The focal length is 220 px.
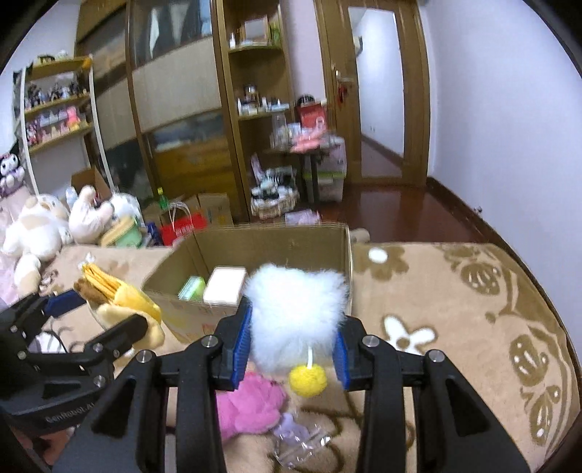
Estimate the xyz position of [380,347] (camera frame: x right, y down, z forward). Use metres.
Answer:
(0.033, 0.039, 0.072)

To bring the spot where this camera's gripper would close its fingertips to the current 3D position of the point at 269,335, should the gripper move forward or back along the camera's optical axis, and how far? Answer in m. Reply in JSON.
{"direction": "back", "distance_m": 0.044}

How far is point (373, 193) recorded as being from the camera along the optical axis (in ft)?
5.697

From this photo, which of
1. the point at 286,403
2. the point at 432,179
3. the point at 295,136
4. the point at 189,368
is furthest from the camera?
the point at 432,179

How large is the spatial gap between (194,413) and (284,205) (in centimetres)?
126.8

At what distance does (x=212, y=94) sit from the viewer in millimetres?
1030

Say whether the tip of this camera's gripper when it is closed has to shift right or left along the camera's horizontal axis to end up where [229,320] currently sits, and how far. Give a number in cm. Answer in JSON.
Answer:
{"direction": "left", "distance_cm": 2.7}

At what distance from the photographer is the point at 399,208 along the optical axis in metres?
1.512

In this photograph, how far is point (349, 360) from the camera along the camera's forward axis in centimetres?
7.0

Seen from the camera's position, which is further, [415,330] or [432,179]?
[432,179]

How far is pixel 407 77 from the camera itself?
4.224ft

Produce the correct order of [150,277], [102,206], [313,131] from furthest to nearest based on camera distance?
[313,131] → [102,206] → [150,277]

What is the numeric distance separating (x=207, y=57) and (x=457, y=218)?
1979 mm

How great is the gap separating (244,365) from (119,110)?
184.2cm

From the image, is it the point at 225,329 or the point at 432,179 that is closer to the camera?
the point at 225,329

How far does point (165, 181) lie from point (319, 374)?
1702 millimetres

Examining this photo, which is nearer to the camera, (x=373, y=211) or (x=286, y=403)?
(x=286, y=403)

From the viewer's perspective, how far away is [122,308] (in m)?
0.117

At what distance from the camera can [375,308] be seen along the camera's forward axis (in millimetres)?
294

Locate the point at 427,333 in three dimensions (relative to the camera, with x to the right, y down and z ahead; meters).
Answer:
(0.181, 0.120, 0.238)

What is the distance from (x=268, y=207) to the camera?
1.249 metres

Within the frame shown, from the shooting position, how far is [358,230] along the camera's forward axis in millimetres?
1154

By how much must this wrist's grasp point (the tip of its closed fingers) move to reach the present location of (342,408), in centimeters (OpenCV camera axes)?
(5.5, 14.2, 5.9)

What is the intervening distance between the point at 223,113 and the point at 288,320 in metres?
1.327

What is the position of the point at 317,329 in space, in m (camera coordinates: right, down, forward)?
(0.011, 0.033, 0.081)

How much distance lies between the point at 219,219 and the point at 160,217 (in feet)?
1.109

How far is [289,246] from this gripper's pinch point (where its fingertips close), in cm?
19.4
